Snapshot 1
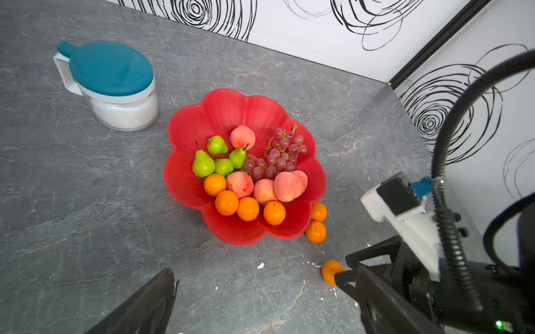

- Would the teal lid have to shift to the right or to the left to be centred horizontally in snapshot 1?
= right
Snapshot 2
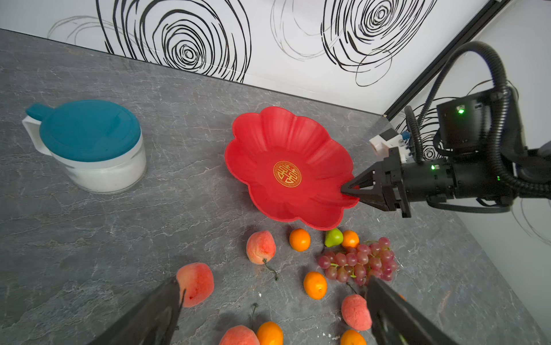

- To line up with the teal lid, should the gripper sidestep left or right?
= left
